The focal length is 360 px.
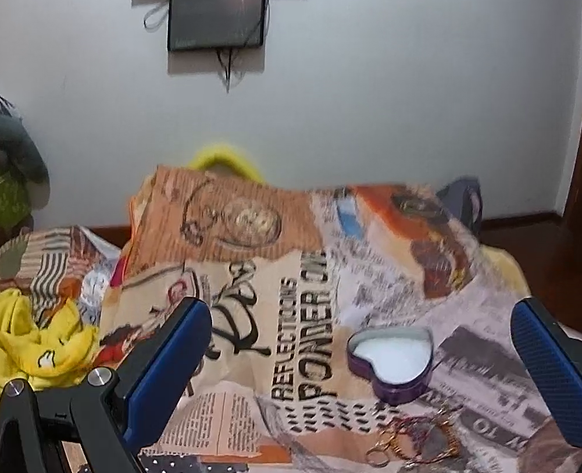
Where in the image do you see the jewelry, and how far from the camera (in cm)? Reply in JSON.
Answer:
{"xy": [416, 438], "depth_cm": 28.4}

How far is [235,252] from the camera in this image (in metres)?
0.666

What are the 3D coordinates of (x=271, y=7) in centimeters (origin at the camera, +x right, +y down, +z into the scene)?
(-12.0, -91.4, 123.7)

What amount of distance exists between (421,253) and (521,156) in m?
1.518

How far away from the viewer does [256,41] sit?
1240 mm

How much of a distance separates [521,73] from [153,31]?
1.816 meters

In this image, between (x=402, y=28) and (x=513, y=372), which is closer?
(x=513, y=372)

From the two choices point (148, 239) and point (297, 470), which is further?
point (148, 239)

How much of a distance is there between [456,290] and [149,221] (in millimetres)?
607

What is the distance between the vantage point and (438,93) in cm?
147.1

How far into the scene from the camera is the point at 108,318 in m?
0.582

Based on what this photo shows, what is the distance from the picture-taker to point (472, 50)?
1383 mm

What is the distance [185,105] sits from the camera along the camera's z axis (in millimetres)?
1386

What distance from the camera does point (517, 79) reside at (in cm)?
146.3

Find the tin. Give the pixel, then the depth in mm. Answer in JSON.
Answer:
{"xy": [391, 363], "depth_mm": 365}

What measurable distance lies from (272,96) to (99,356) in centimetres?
122.4

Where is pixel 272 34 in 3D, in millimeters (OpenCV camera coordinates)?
(-106, -809, 1291)

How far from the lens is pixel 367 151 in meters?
1.567

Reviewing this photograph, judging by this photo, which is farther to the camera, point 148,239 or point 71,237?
point 71,237
